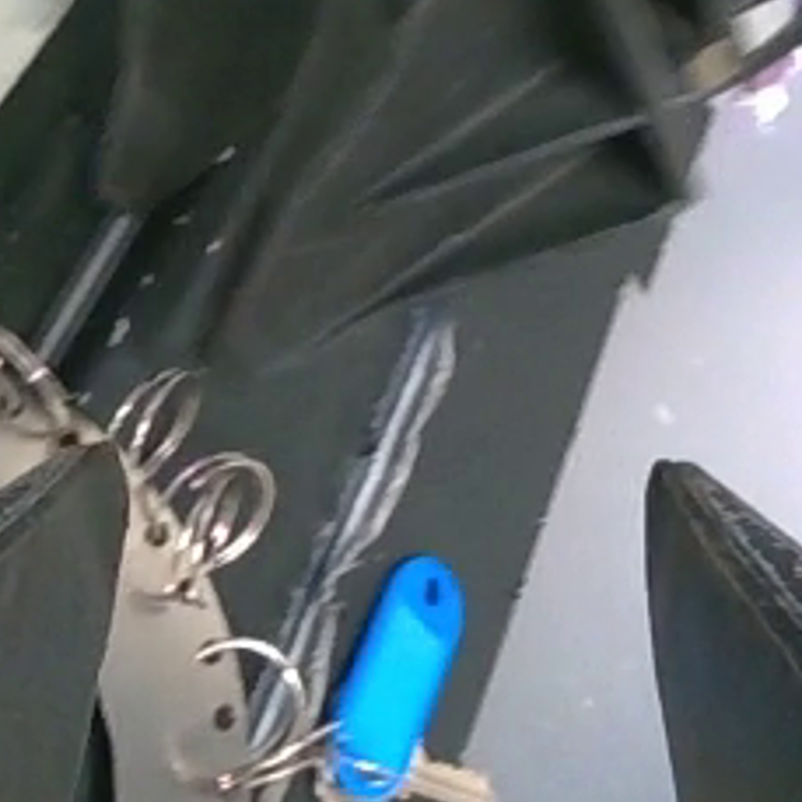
The camera's distance to the blue-tagged key seen at [411, 642] comes out to 26.8 cm.
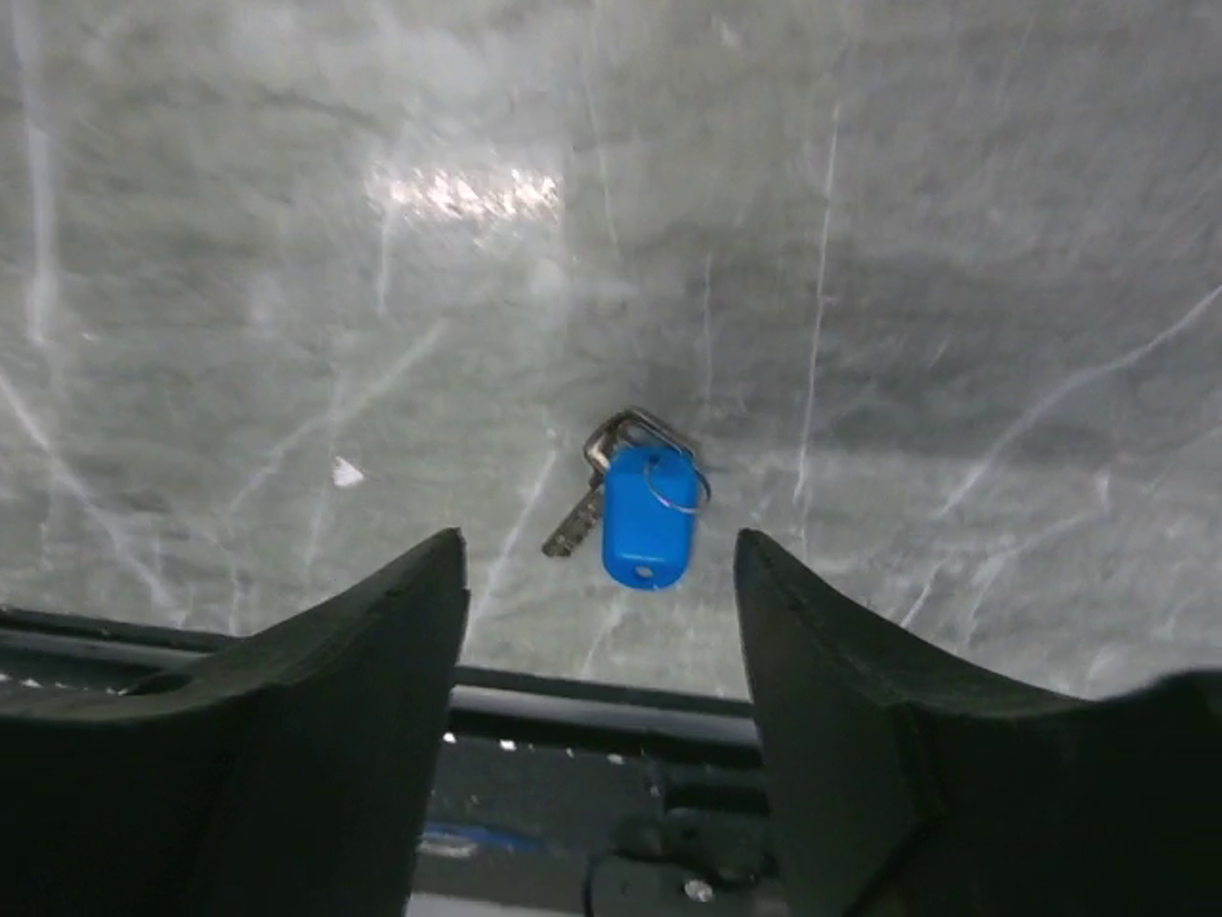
The camera's distance to the blue tag comes out to 18.0 cm.
